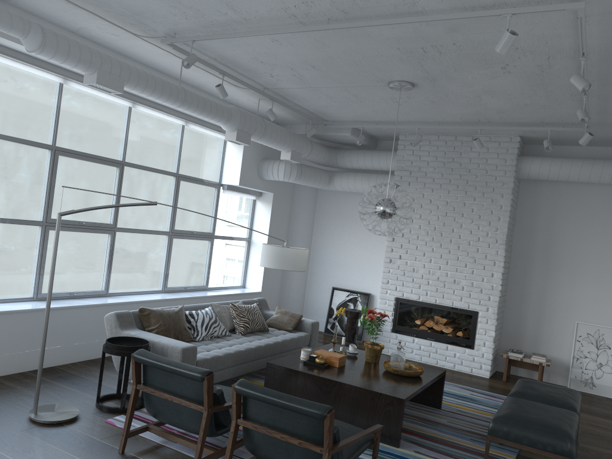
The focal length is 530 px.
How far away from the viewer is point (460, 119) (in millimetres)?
6529

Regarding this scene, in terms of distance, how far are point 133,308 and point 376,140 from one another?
4.61 metres

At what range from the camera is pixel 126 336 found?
4567 millimetres

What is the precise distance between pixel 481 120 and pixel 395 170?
1.62 metres

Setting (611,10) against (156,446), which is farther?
(156,446)

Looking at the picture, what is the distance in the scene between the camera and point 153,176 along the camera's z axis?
79.8 feet

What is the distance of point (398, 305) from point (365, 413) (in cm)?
341

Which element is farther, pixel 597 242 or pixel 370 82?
pixel 597 242

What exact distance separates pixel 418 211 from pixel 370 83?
2.60 metres

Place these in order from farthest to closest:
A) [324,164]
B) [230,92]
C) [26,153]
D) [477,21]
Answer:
1. [26,153]
2. [324,164]
3. [230,92]
4. [477,21]

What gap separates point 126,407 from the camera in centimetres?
439

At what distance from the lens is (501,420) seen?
386 cm

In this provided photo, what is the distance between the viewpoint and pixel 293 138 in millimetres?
7301

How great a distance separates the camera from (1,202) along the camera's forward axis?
58.2 feet

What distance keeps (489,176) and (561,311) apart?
2.06m

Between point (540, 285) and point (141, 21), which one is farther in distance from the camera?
point (540, 285)

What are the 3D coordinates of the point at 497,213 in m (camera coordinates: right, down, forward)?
(2.55, -0.21, 7.04)

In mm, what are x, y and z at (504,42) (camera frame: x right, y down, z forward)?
(1239, -1165, 3305)

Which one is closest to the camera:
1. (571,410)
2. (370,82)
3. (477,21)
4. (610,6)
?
(610,6)

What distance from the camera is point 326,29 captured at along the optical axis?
397cm

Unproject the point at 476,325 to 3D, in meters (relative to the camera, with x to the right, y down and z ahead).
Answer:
(2.28, 1.28, 7.09)

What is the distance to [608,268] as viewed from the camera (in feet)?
22.7

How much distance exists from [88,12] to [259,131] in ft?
8.35
